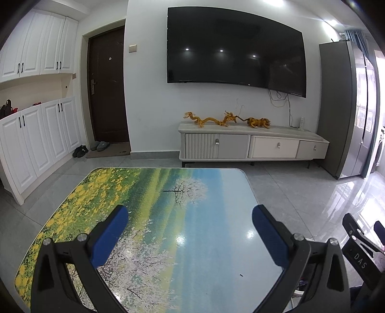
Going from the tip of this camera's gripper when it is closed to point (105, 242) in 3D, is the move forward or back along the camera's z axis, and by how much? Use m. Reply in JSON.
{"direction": "back", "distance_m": 0.064}

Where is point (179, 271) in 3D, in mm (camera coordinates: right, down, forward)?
(-19, 188, 202)

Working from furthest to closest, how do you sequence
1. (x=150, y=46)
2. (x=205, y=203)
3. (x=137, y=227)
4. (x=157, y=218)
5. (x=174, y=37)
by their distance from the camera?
(x=150, y=46) → (x=174, y=37) → (x=205, y=203) → (x=157, y=218) → (x=137, y=227)

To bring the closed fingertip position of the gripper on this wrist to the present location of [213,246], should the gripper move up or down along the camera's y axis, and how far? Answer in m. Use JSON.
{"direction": "down", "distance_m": 0.128}

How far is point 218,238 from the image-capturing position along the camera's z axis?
0.872 ft

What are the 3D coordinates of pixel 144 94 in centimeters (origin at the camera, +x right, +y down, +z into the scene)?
(-46.8, -69.2, 135.4)

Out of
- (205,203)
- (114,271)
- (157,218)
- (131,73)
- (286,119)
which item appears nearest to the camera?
(114,271)

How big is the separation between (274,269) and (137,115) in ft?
5.32

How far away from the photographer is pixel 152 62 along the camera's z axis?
3.931 ft

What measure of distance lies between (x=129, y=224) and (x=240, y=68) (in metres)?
1.49

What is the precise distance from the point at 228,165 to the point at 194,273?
1328mm

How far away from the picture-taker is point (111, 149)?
1977mm

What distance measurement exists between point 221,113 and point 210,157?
0.48 meters

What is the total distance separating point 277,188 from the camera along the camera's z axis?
44.23 inches

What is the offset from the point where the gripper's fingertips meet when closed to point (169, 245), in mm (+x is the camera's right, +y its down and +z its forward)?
(-41, 127, 121)

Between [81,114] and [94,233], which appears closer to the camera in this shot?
[94,233]

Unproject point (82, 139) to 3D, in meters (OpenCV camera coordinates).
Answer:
(-1.789, -0.385, 1.959)

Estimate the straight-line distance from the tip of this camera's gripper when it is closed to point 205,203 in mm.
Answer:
244

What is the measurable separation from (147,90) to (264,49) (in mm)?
1295

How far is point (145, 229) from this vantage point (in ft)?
0.94

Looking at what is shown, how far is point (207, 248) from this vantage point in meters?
0.25

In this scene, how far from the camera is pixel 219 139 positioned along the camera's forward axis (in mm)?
1250

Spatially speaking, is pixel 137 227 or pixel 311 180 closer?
pixel 137 227

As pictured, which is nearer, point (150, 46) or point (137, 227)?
point (137, 227)

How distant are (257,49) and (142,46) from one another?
1.17 meters

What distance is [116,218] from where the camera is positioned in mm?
86

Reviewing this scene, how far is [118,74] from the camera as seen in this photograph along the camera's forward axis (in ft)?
5.73
